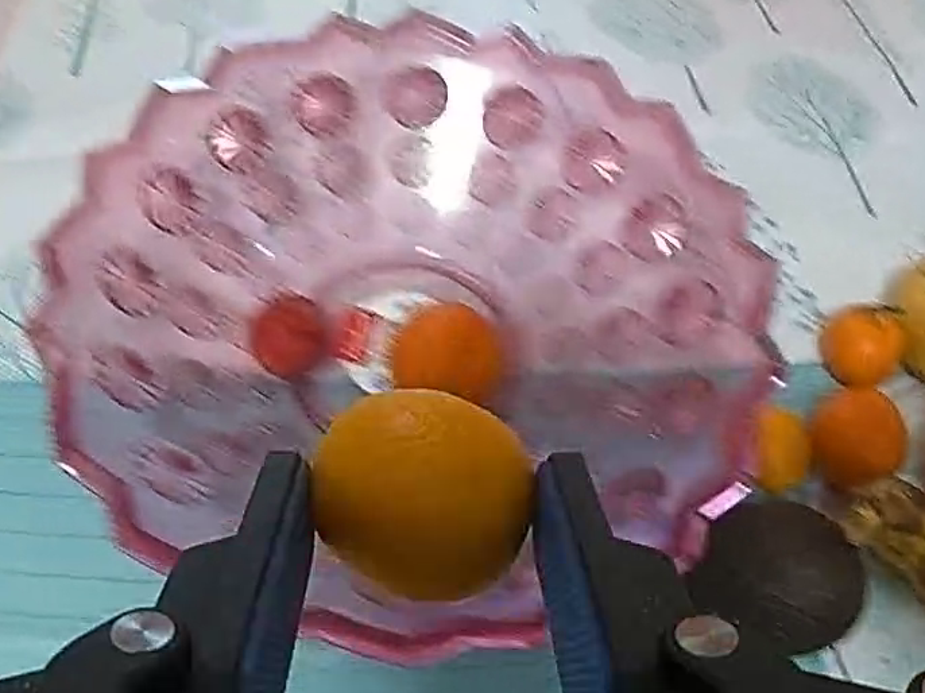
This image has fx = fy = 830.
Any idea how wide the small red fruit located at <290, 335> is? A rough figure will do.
Measured across, the small red fruit located at <290, 335> comes to 0.03 m.

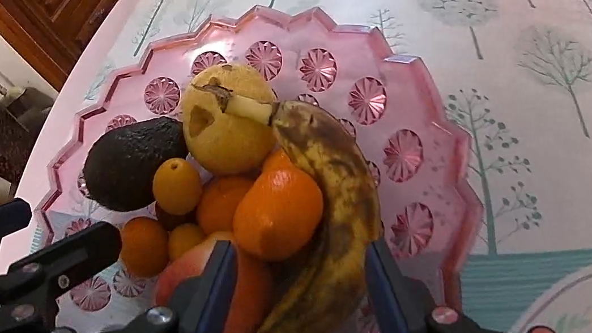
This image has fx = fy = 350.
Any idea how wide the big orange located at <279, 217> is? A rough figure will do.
Measured across, the big orange located at <279, 217> comes to 0.04 m.

